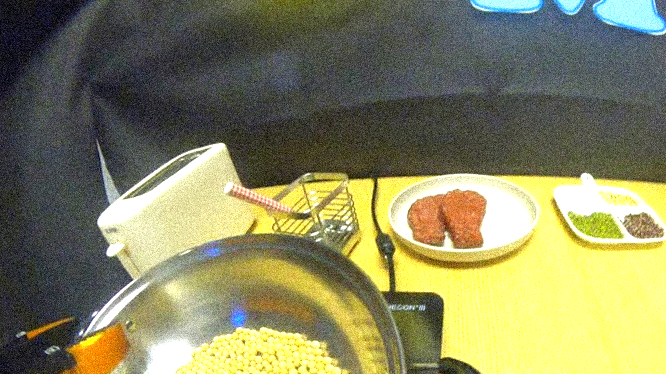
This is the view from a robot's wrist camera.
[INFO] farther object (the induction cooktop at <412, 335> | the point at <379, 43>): point at <379, 43>
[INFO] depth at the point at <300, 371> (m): 0.20
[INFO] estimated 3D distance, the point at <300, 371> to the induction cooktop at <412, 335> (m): 0.09
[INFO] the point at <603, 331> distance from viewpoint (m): 0.19
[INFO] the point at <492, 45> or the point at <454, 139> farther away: point at <454, 139>
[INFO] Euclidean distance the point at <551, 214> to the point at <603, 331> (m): 0.24
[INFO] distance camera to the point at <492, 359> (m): 0.21
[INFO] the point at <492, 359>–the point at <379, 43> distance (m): 0.52
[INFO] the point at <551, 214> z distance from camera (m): 0.39
